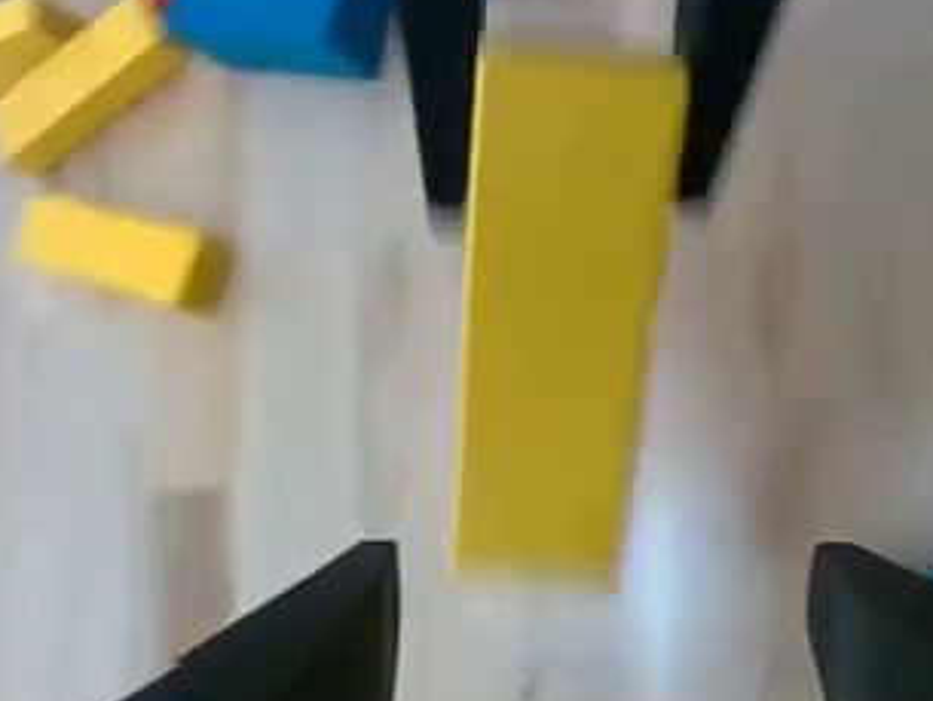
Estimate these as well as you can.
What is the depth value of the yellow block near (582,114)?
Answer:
0.118 meters from the camera.
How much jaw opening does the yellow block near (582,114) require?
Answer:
About 0.024 meters across.
